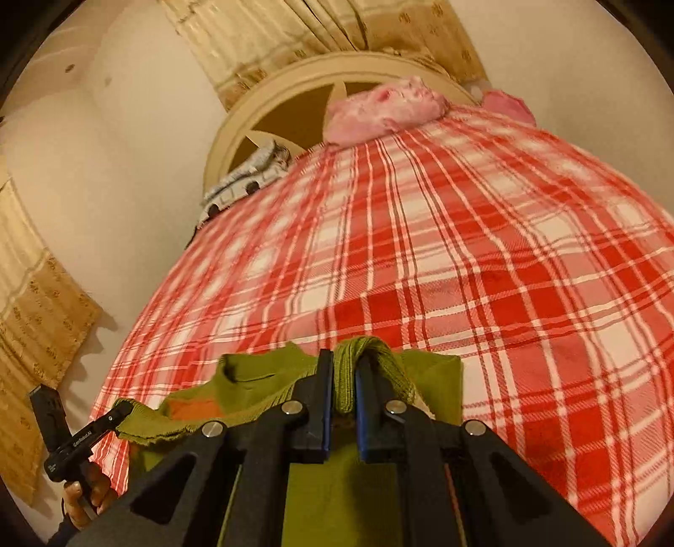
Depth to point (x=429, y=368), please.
0.195 metres
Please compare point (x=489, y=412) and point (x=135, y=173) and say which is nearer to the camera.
point (x=489, y=412)
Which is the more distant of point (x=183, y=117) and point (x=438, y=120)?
point (x=183, y=117)
